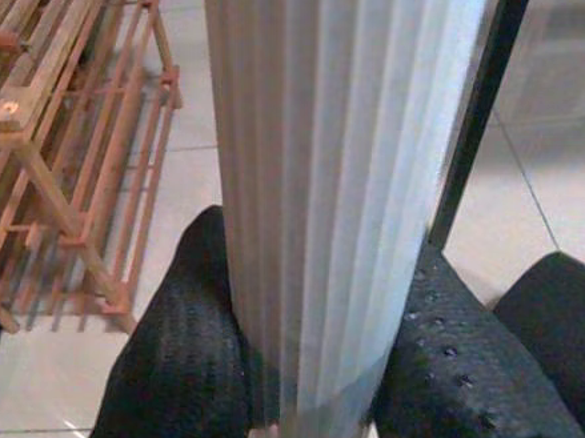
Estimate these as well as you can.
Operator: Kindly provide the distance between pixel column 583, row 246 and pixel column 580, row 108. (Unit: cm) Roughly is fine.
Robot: 33cm
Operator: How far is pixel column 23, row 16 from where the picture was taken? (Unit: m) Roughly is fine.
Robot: 0.59m
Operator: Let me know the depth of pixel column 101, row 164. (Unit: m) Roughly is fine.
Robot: 0.76m
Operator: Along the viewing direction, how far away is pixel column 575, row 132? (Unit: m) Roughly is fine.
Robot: 1.05m
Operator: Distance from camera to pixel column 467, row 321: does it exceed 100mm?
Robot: no
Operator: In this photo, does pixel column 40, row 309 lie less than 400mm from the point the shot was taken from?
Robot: no
